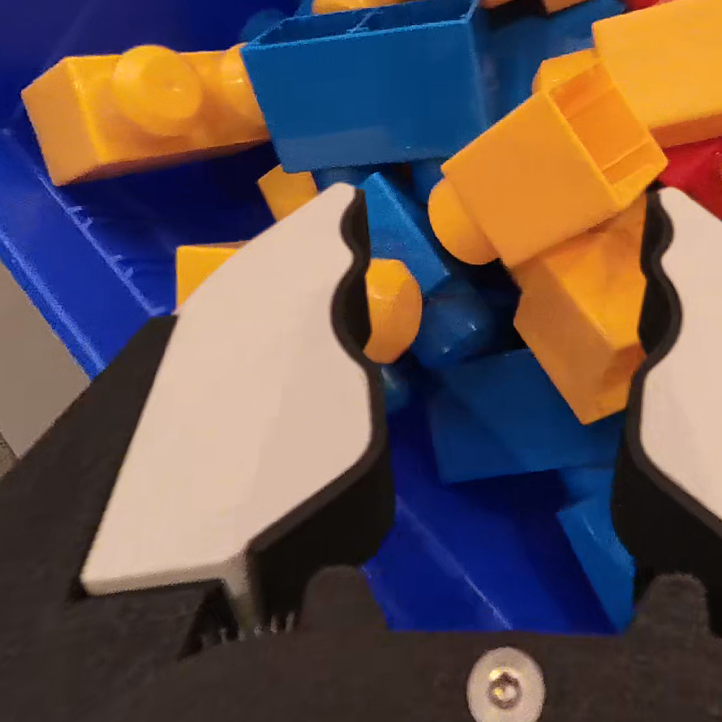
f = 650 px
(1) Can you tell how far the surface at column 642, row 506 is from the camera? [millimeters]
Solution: Estimated at 71 mm.
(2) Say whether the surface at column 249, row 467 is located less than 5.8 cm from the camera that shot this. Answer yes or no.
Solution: no
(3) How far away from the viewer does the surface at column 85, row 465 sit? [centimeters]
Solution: Approximately 8.2 cm.
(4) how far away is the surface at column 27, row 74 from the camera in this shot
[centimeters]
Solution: Somewhere near 22.6 cm.
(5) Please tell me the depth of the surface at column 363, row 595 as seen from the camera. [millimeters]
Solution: 65 mm from the camera.
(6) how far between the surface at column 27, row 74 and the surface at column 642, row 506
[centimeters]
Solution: They're about 23.3 cm apart.
